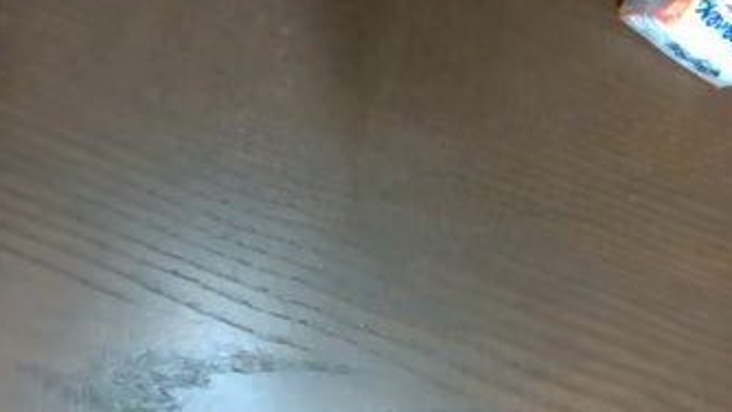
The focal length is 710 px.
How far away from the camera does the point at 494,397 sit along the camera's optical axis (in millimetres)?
288

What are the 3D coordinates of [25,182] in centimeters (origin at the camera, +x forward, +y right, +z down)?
(26.8, -12.2, -0.8)

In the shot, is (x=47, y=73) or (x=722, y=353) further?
(x=722, y=353)

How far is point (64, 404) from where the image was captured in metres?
0.278

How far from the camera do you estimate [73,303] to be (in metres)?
0.274

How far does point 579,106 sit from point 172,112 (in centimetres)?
15.5

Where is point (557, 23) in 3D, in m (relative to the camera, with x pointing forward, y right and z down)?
(0.272, 0.075, -0.071)

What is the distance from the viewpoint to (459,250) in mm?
280

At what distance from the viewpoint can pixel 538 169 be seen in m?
0.278

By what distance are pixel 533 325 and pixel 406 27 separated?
128mm

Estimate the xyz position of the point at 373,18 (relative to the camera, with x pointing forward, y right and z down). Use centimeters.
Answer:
(26.8, 0.4, -6.9)

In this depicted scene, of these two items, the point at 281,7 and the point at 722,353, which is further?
the point at 722,353

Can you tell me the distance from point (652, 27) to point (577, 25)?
0.030 metres

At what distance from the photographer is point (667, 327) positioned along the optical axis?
0.289 meters

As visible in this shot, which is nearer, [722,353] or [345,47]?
[345,47]

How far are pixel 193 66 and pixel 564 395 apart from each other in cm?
19.6

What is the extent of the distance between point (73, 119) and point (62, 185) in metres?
0.024

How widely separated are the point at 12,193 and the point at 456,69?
0.554ft

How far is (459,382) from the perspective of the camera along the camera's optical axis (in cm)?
28.6

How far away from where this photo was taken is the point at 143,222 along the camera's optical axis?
10.70 inches

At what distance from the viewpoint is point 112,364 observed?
0.911 feet
